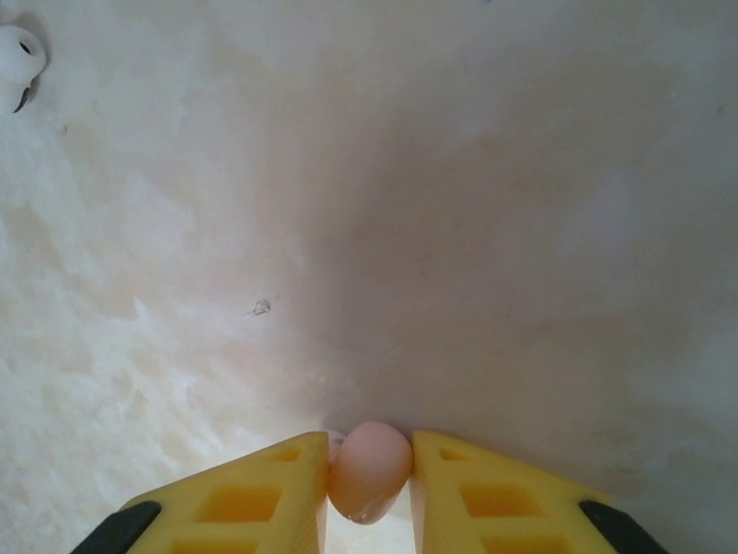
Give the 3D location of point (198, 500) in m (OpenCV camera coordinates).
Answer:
(-0.024, 0.031, 0.064)

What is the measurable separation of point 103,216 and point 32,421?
0.116 metres

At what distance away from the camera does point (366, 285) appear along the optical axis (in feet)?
0.285

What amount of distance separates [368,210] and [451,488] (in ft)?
0.157

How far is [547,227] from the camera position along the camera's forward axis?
0.225 ft

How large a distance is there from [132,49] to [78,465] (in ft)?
0.505

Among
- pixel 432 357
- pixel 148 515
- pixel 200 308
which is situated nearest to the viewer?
pixel 148 515

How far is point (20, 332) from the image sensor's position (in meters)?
0.163

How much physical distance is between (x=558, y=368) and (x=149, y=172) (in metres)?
0.098

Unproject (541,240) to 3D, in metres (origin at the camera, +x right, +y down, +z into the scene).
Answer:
(0.026, -0.006, 0.069)

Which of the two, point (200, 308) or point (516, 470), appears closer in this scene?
point (516, 470)

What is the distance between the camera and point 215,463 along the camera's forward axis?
0.419 feet

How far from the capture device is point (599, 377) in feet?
0.234

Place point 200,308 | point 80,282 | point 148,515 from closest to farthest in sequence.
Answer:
1. point 148,515
2. point 200,308
3. point 80,282

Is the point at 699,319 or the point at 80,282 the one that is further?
the point at 80,282

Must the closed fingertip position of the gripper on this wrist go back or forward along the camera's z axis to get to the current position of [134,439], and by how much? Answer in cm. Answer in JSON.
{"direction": "forward", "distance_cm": 5.2}

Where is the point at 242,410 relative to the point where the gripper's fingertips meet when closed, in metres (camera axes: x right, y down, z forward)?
(-0.033, -0.003, 0.022)

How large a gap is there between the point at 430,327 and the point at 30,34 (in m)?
0.118

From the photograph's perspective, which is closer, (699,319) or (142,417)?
(699,319)

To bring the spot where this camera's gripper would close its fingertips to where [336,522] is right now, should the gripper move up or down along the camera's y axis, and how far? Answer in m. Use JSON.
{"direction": "down", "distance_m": 0.024}

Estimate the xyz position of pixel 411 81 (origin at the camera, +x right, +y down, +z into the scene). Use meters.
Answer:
(0.007, -0.032, 0.072)

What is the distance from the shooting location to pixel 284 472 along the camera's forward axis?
0.072 m

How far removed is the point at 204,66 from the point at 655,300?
9.1 cm

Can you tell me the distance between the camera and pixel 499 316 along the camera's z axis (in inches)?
2.99

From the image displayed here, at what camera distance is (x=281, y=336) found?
3.98 inches

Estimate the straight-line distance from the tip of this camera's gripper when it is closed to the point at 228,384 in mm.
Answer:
43

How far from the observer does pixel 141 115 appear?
0.102m
